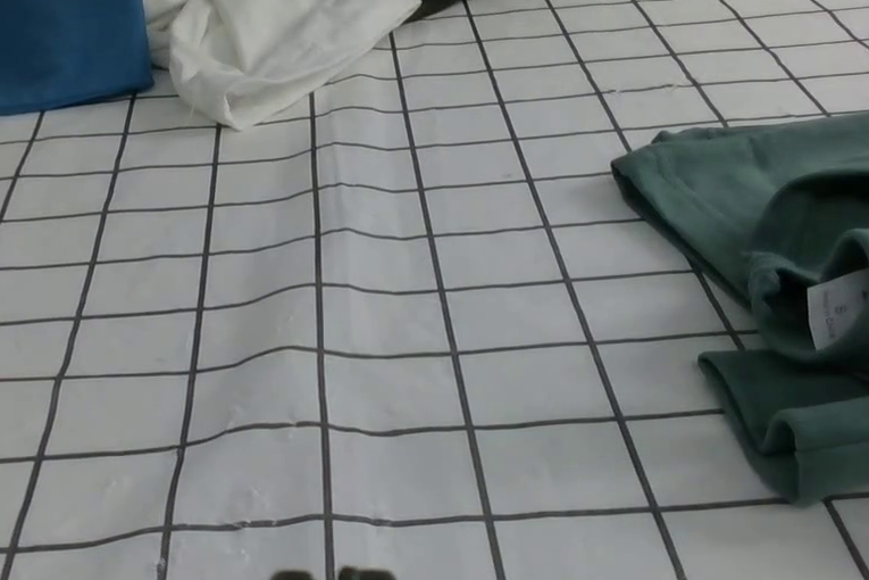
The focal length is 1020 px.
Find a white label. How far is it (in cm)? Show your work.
Pixel: (836, 309)
Edges: (833, 278), (847, 332)
Size in pixels = √((847 − 833)² + (332 − 278)²) = 56 px
True size ≈ 1.6 cm
Distance = focal length × true size / size in pixels = 1020 × 1.6 / 56 = 29.1 cm
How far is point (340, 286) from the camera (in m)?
0.39
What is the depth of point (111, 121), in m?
0.53
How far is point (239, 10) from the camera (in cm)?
55.0
